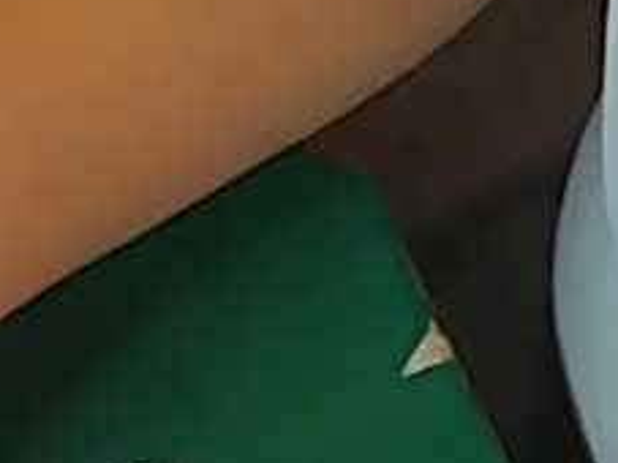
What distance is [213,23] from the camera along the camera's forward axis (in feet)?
1.26

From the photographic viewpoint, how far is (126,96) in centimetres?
38.6

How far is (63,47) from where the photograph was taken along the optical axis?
381mm

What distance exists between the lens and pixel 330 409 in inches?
17.78

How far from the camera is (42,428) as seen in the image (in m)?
0.46

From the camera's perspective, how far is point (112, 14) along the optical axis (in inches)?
15.11

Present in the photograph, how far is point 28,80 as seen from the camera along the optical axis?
14.99 inches

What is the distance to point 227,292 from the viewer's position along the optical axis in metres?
0.47

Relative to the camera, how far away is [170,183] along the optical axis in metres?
0.41
